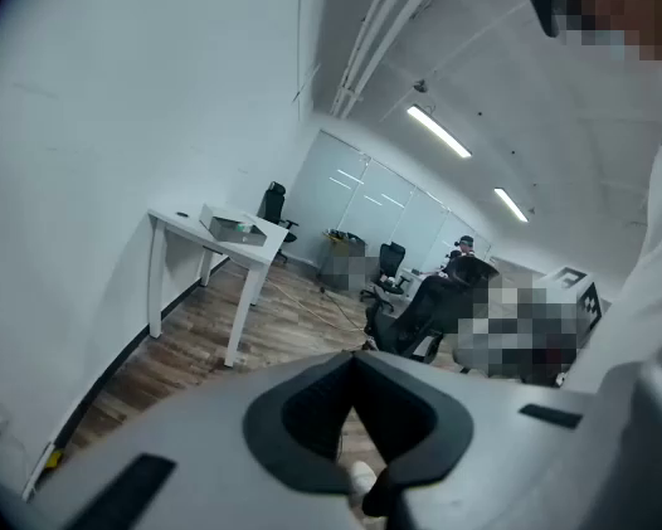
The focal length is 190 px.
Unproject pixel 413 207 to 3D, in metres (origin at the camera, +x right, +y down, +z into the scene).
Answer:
(1.674, -1.193, 3.555)

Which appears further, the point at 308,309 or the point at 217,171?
the point at 308,309

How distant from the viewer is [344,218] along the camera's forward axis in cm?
346.0

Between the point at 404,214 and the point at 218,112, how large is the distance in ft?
11.568

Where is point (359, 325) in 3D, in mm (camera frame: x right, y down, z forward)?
(334, 731, 2205)

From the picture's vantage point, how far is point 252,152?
1484 millimetres

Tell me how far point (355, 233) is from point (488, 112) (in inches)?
121.06

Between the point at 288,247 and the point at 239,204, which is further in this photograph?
the point at 288,247

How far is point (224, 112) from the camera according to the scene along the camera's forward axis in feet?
2.621

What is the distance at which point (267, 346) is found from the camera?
1299 mm

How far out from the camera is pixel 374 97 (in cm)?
270.3

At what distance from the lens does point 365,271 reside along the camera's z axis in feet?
12.327

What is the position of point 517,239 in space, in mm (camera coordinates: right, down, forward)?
(4758, -636, 3523)

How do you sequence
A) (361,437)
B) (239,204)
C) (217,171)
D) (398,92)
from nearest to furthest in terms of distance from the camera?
1. (361,437)
2. (217,171)
3. (239,204)
4. (398,92)

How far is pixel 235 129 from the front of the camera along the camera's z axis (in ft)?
3.321

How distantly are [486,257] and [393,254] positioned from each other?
3474 mm

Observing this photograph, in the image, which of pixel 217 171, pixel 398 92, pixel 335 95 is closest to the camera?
pixel 217 171

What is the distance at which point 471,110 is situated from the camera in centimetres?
192.4

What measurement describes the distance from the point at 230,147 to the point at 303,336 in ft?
5.092

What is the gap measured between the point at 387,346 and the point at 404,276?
7.678 feet

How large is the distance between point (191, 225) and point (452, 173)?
456.5 centimetres

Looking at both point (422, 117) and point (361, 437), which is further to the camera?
point (422, 117)

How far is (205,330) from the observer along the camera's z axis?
115.8 centimetres
